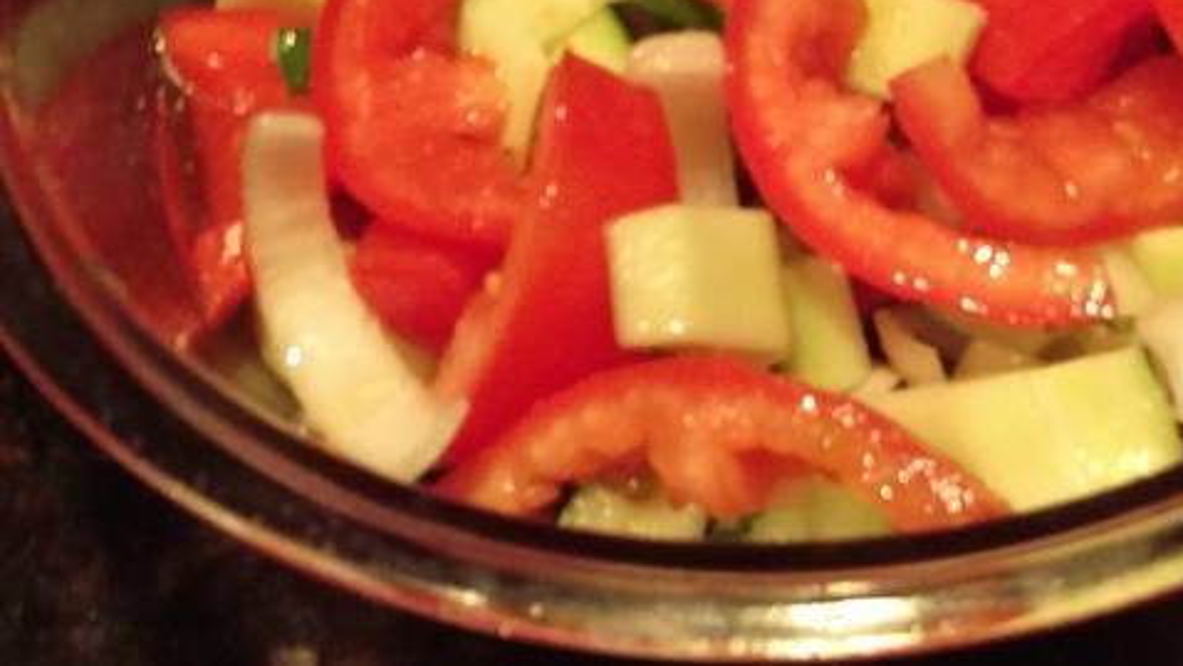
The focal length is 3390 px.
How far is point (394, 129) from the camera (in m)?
0.443
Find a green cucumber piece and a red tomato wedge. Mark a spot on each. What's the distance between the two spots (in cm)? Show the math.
Green cucumber piece: pixel (1048, 427), depth: about 40.9 cm
Red tomato wedge: pixel (718, 446), depth: about 40.3 cm
Offset in the image plane: about 4.0 cm
Depth offset = 40.9 - 40.3 = 0.6 cm
Total distance = sqrt(offset in the image plane^2 + depth offset^2) = sqrt(4.0^2 + 0.6^2) = 4.0 cm
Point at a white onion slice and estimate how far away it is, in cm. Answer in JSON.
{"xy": [327, 313], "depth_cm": 43.2}
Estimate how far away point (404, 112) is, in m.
0.446
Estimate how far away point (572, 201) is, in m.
0.421
